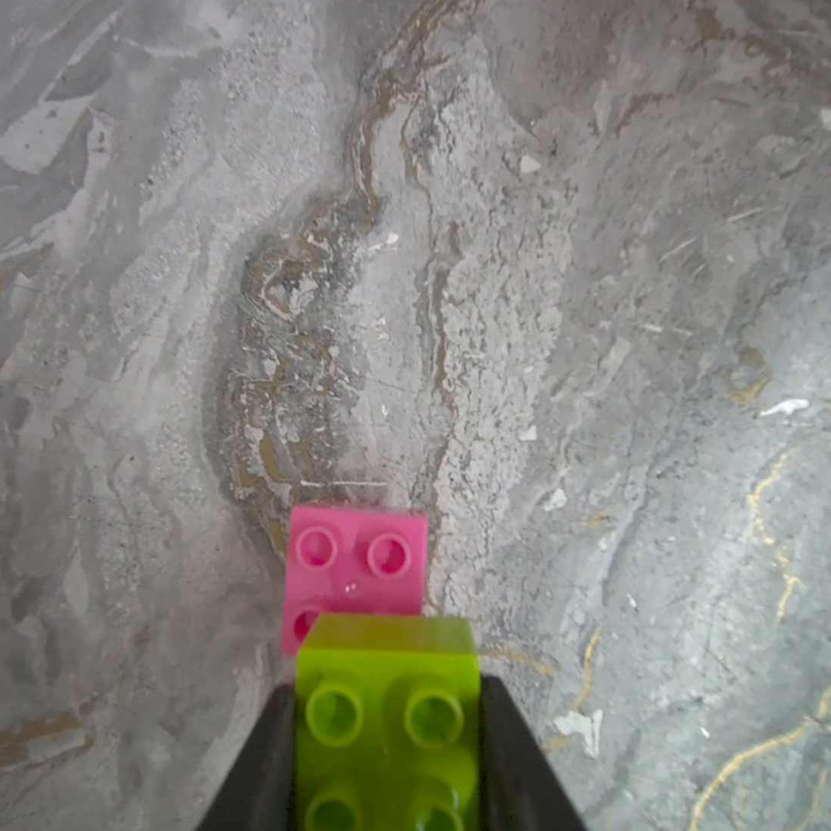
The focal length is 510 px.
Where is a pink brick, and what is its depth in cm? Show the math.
Position in the image: (356, 551)
Opposite edges: (286, 579), (424, 589)
Size in the image = sqrt((424 - 286)**2 + (589 - 579)**2) = 138 px
Actual size ~ 2.9 cm
Depth = focal length * actual size / size in the image = 510 * 2.9 / 138 = 10.7 cm
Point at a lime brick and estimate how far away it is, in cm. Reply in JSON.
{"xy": [387, 774], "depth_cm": 8.1}
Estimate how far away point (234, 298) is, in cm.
16.2
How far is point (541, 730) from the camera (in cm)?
14.5
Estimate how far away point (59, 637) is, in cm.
16.0
